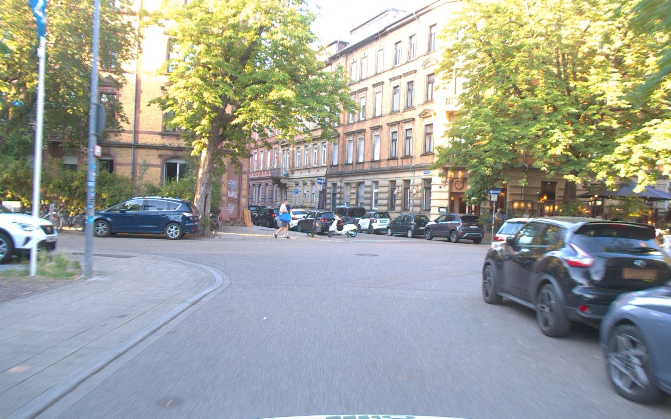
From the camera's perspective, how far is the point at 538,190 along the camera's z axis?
1491 inches

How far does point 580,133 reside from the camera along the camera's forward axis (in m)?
28.0

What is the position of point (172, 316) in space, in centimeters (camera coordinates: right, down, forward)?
(-227, 142, 760)

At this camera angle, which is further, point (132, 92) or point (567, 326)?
point (132, 92)

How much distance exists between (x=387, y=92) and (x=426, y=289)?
117 ft

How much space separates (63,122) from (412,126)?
23.7 meters

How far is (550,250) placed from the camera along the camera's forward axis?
757 cm

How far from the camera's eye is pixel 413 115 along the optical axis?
137 ft

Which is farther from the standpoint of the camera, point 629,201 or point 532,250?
point 629,201

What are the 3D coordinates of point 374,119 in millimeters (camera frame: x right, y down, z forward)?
(2756, -6865, 47182)

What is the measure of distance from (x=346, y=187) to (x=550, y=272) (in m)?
44.3

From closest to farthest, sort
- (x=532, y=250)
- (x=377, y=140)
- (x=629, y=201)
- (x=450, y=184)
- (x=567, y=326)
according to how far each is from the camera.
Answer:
1. (x=567, y=326)
2. (x=532, y=250)
3. (x=629, y=201)
4. (x=450, y=184)
5. (x=377, y=140)

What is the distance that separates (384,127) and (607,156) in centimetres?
2190

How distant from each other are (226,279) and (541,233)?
251 inches

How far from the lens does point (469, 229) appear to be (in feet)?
101

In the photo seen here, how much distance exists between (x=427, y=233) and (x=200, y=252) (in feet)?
60.7

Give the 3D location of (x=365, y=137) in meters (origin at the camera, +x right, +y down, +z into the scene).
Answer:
(2.06, -5.65, 48.53)

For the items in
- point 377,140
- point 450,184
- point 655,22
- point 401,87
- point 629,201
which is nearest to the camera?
point 655,22

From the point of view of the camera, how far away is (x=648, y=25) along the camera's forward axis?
3.92 m

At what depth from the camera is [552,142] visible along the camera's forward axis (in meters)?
25.5

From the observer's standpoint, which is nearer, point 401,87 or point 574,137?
point 574,137

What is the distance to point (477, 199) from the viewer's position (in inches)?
1342

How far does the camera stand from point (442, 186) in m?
38.3
